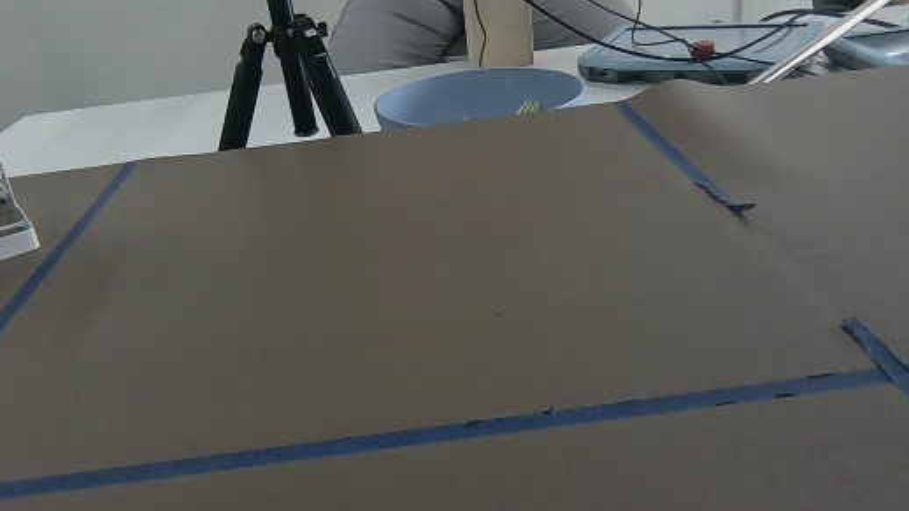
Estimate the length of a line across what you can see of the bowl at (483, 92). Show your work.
Actual span ≈ 19.7 cm
Edge pixels: (374, 108), (581, 80)
Span in the image = √((581 - 374)² + (108 - 80)²) = 209 px
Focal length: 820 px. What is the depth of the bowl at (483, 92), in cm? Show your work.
Depth = focal length · actual span / span in the image = 820 · 19.7 / 209 = 77.3 cm
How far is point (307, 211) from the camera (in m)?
0.530
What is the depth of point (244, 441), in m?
0.320
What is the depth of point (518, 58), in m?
1.229
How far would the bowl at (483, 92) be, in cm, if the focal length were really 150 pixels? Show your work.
Depth = focal length · actual span / span in the image = 150 · 19.7 / 209 = 14.1 cm
